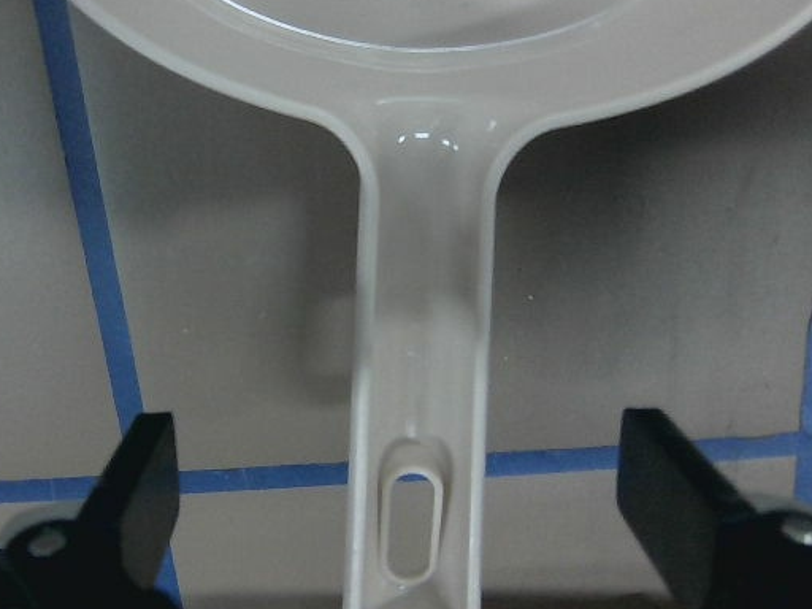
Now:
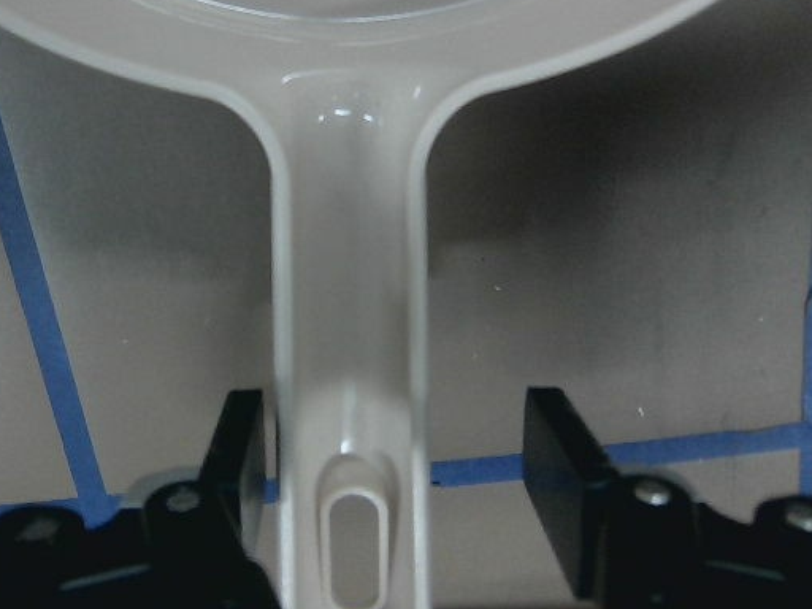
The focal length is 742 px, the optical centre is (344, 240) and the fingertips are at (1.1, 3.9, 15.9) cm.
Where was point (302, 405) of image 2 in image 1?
[370, 393]
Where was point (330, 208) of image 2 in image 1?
[404, 220]
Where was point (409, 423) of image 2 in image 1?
[469, 416]
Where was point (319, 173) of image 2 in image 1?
[396, 189]
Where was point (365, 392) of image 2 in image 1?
[428, 385]
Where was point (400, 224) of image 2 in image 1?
[471, 240]
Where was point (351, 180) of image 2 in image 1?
[424, 195]
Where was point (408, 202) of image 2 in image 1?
[480, 221]
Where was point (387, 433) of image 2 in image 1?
[446, 423]
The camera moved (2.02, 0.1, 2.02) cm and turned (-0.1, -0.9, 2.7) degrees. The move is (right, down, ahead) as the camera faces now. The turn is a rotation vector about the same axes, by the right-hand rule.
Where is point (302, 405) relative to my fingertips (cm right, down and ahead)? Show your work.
Match in image 1: (370, 393)
Lens distortion: small
With the camera's turn undone = (370, 393) rotated by (0.1, 0.9, -2.7) degrees = (389, 390)
Shift in x = 389 - 302 = 87 px
Pixels from centre = 389 - 344 = 45 px
Depth = (focal length × move right - pixels from centre × move ahead) / shift = (742 × 2.02 - 45 × 2.02) / 87 = (1498.84 - 90.9) / 87 = 1407.94 / 87 = 16.2 cm
Right of the camera = (x - centre x) × depth / focal length = (302 - 344) × 16.2 / 742 = -0.9 cm
Down from the camera = (y - centre y) × depth / focal length = (405 - 240) × 16.2 / 742 = 3.6 cm
From the fingertips = (right, down, depth) - fingertips = (-0.9, 3.6, 16.2) - (1.1, 3.9, 15.9) = (-2.0, -0.3, 0.3) cm
If I closed now, would that point be between the fingertips? maybe
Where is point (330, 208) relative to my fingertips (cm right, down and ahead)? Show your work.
Match in image 1: (404, 220)
Lens distortion: small
With the camera's turn undone = (404, 220) rotated by (0.1, 0.9, -2.7) degrees = (415, 216)
Shift in x = 415 - 330 = 85 px
Pixels from centre = 415 - 344 = 71 px
Depth = (focal length × move right - pixels from centre × move ahead) / shift = (742 × 2.02 - 71 × 2.02) / 85 = (1498.84 - 143.42) / 85 = 1355.42 / 85 = 15.9 cm
Right of the camera = (x - centre x) × depth / focal length = (330 - 344) × 15.9 / 742 = -0.3 cm
Down from the camera = (y - centre y) × depth / focal length = (208 - 240) × 15.9 / 742 = -0.7 cm
From the fingertips = (right, down, depth) - fingertips = (-0.3, -0.7, 15.9) - (1.1, 3.9, 15.9) = (-1.4, -4.6, 0.0) cm
If I closed now, would that point be between the fingertips? no
